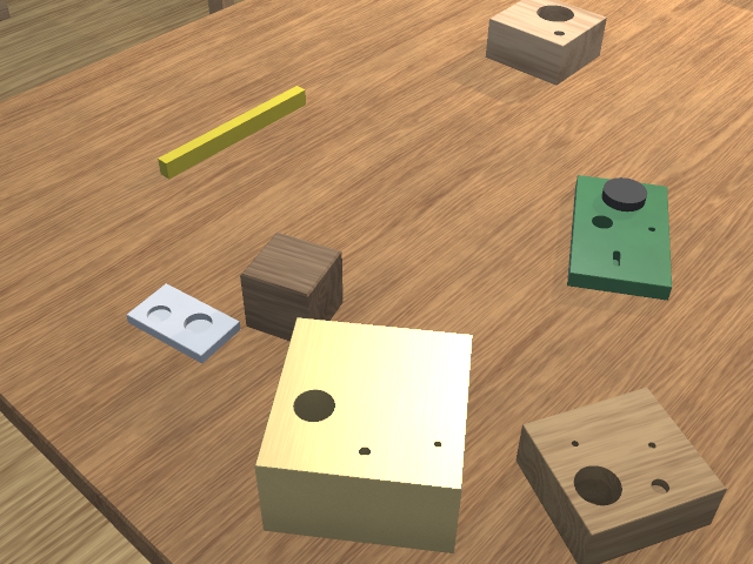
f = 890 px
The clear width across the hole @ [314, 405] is 2.6 centimetres.
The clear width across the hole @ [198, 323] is 2.2 centimetres.
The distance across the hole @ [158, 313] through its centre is 1.9 centimetres.
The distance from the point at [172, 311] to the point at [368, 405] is 21.5 centimetres.
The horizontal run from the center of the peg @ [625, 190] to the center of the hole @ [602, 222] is 4.2 centimetres.
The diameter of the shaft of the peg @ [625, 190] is 3.8 centimetres.
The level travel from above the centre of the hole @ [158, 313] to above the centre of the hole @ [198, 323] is 3.3 centimetres.
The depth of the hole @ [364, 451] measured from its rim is 0.7 centimetres.
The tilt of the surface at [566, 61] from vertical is 1°.
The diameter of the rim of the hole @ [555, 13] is 4.1 centimetres.
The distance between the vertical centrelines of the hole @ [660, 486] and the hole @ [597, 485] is 3.7 centimetres.
